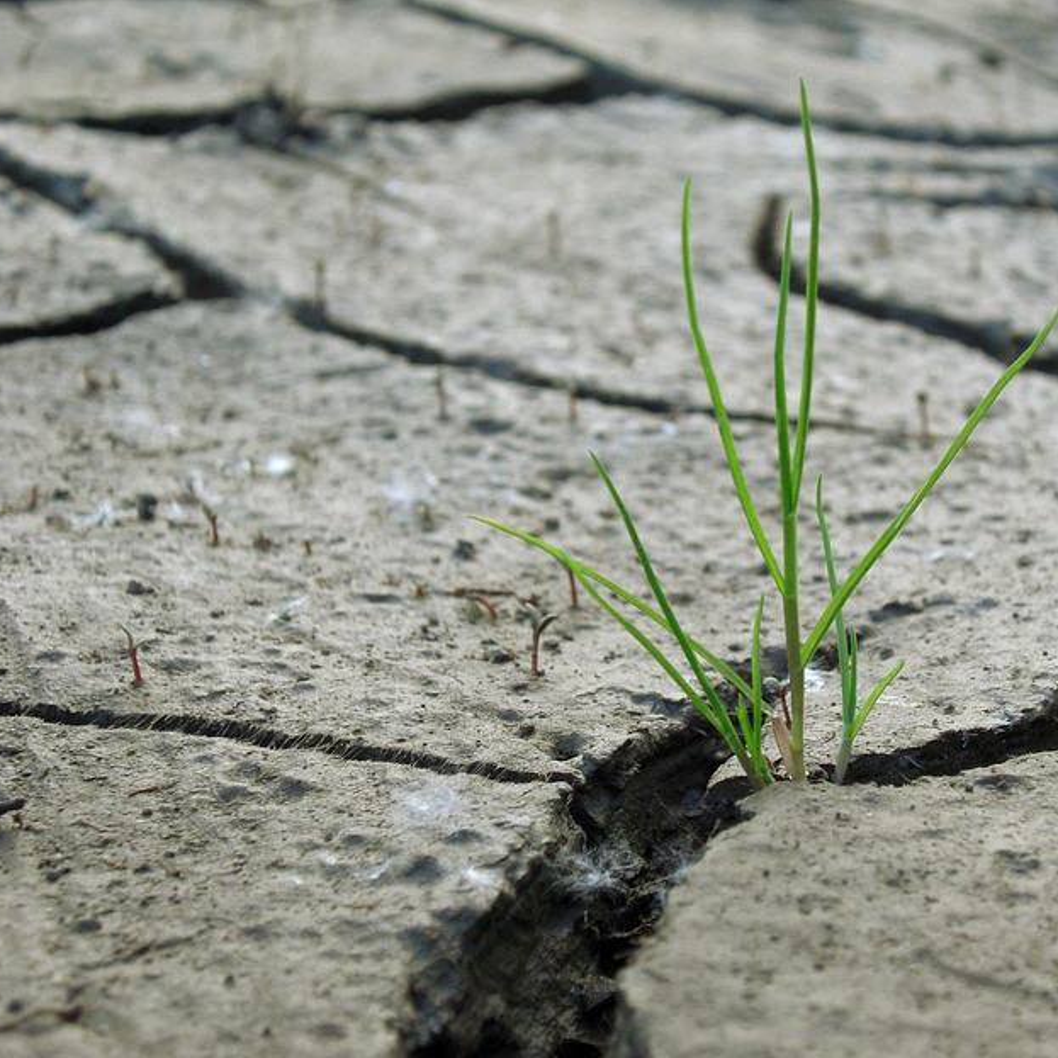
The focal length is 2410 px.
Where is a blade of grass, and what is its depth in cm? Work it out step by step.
Position in the image: (812, 313)
Edge pixels: (795, 510), (805, 82)
Size in pixels = √((805 - 795)² + (510 - 82)²) = 428 px
True size ≈ 7.7 cm
Depth = focal length × true size / size in pixels = 2410 × 7.7 / 428 = 43.4 cm
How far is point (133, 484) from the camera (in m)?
0.57
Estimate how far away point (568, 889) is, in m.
0.45
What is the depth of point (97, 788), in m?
0.45
